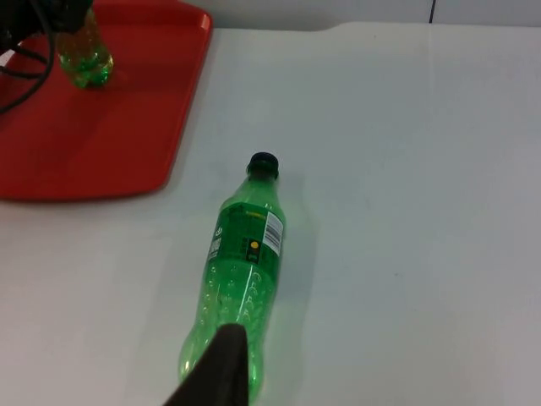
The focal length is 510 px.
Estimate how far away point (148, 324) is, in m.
0.439
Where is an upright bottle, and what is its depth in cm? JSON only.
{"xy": [83, 59], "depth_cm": 62.5}
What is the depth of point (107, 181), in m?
0.546
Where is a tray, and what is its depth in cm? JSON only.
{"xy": [94, 136], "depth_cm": 59.5}
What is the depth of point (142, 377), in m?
0.409
